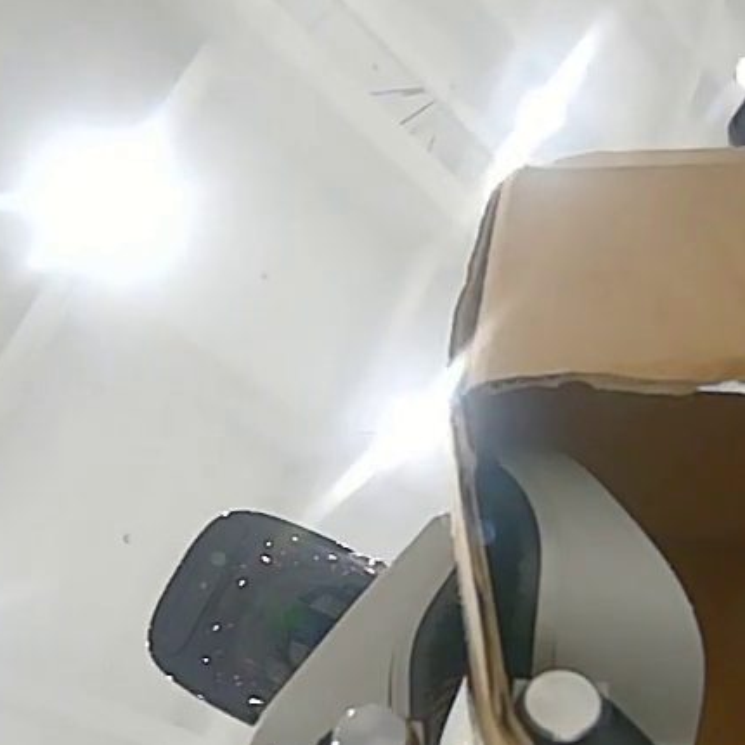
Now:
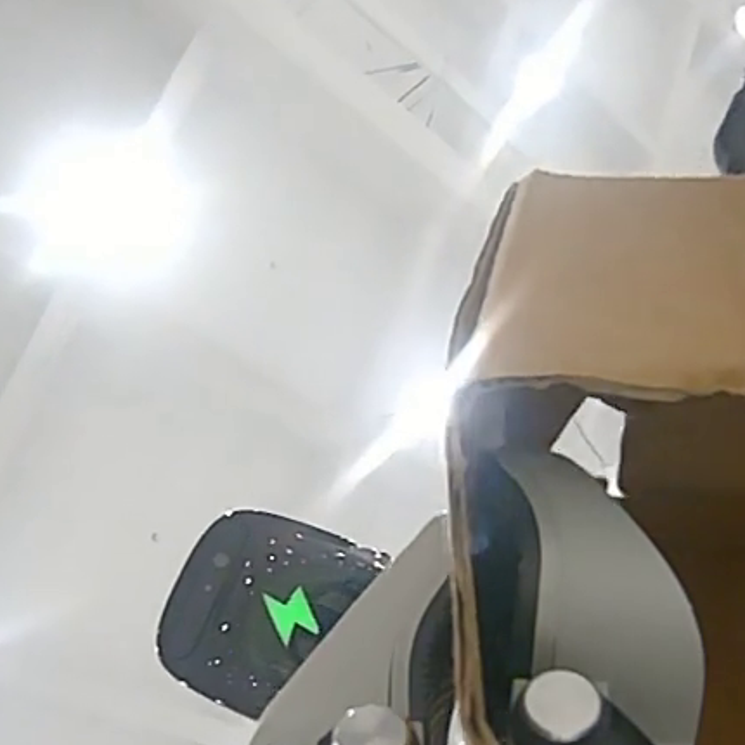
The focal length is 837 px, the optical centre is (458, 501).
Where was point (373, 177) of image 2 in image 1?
[372, 197]
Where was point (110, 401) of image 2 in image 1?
[92, 399]
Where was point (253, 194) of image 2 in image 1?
[252, 205]
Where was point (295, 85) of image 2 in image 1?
[301, 101]
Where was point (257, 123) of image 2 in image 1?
[260, 135]
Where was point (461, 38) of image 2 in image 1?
[468, 67]
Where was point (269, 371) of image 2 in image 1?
[255, 381]
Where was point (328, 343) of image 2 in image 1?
[316, 358]
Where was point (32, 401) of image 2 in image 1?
[13, 393]
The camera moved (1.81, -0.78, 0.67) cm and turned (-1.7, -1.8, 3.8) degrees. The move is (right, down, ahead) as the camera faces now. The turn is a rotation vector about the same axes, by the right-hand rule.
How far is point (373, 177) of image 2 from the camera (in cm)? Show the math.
Match in image 1: (372, 197)
Lens distortion: small
Corrected for the turn = (372, 197) rotated by (1.7, 1.8, -3.8) degrees = (377, 175)
Shift in x = 377 − 373 = 4 px, too small to triangulate
Depth ≈ 428.0 cm
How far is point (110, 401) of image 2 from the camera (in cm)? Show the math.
Match in image 1: (92, 399)
Lens distortion: too large to triangulate
Depth ≈ 387.2 cm
